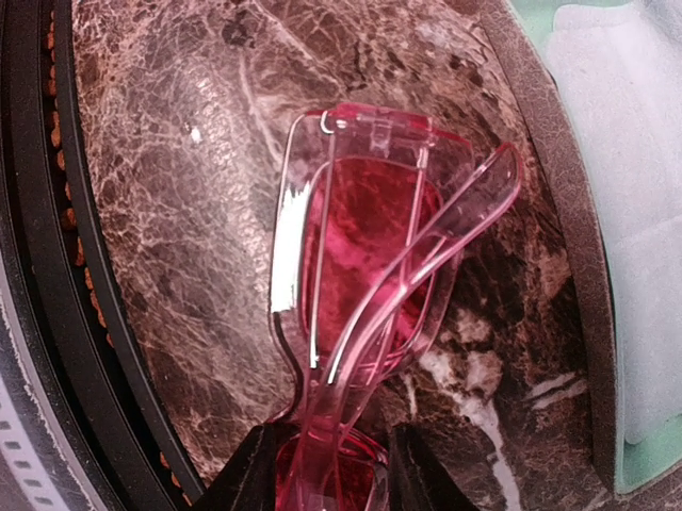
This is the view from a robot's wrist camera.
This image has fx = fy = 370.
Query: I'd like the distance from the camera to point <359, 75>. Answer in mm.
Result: That's 89 mm.
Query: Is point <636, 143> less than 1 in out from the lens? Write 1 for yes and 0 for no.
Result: 0
